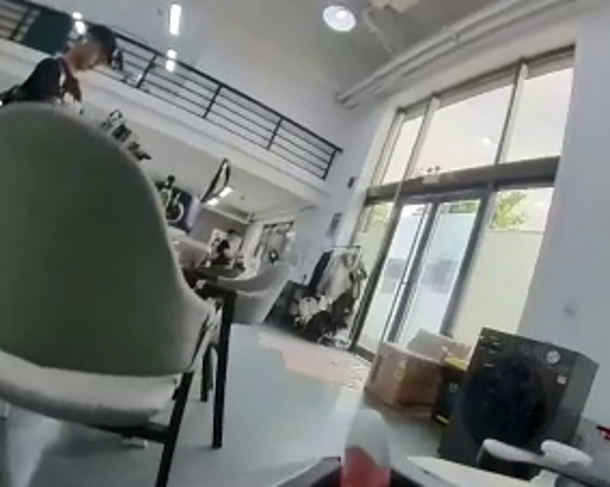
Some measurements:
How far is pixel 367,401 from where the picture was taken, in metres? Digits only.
2.35
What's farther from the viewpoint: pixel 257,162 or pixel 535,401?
pixel 257,162
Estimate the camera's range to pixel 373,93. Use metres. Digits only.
5.62
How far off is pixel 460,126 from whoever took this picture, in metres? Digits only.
4.12
